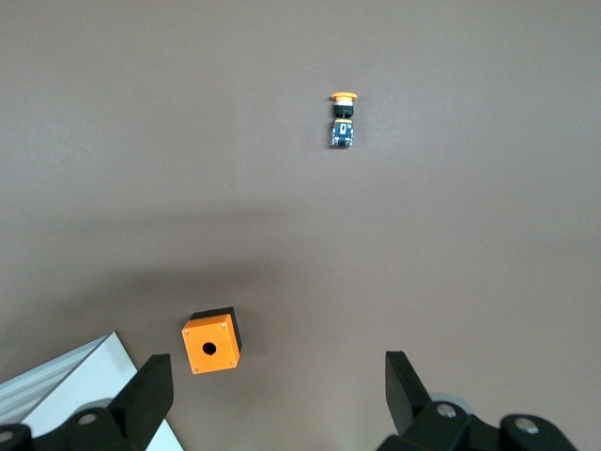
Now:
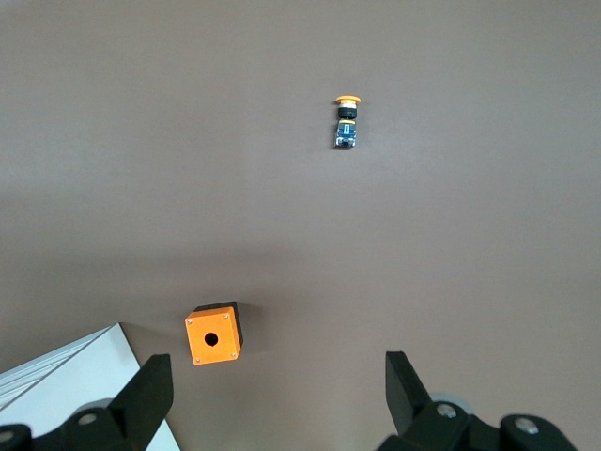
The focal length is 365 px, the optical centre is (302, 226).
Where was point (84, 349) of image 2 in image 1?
[81, 365]
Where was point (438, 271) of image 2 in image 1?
[438, 271]
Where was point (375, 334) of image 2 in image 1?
[375, 335]
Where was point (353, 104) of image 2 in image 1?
[349, 101]
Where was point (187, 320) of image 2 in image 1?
[184, 331]
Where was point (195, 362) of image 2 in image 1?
[194, 371]
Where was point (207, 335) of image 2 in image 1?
[204, 345]
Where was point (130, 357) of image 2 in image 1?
[129, 366]
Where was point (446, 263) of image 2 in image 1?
[447, 263]
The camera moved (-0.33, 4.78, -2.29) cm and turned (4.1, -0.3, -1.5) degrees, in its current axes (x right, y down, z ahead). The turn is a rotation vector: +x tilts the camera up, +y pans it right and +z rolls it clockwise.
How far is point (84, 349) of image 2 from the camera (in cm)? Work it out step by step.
Match in image 1: (81, 365)
Lens distortion: small
Corrected for the turn = (81, 365) rotated by (-4.1, 0.3, 1.5) degrees = (73, 389)
Parallax in y = 389 - 349 = 40 px
Pixels from centre = 389 - 226 = 163 px
Depth = (focal length * move down - pixels from centre * move ahead) / parallax = (365 * 4.78 - 163 * (-2.29)) / 40 = (1744.7 - (-373.27)) / 40 = 2117.97 / 40 = 52.9 cm
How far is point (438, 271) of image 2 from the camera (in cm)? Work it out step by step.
Match in image 1: (438, 271)
Lens distortion: small
Corrected for the turn = (438, 271) rotated by (-4.1, 0.3, 1.5) degrees = (440, 302)
Parallax in y = 302 - 271 = 31 px
Pixels from centre = 302 - 226 = 76 px
Depth = (focal length * move down - pixels from centre * move ahead) / parallax = (365 * 4.78 - 76 * (-2.29)) / 31 = (1744.7 - (-174.04)) / 31 = 1918.74 / 31 = 61.9 cm
